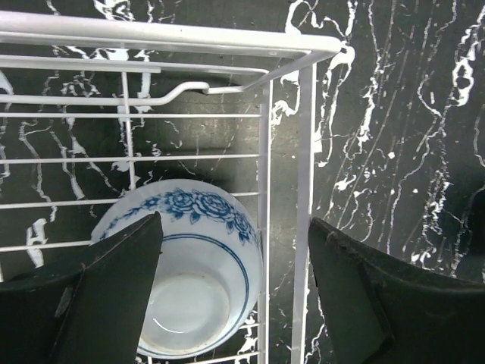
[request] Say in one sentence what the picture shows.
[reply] The picture shows a gripper's view of a white dish with blue flowers sitting in a white wire rack on a black, white-veined surface.
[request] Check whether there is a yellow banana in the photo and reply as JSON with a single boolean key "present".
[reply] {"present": false}
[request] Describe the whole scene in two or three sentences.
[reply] A white wire rack stands on a black surface with white marble-like veining. Inside the rack is a white dish decorated with a blue floral pattern near its rim. Two dark gripper fingers reach in from the bottom of the view.
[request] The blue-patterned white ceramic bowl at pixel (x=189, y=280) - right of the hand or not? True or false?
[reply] false
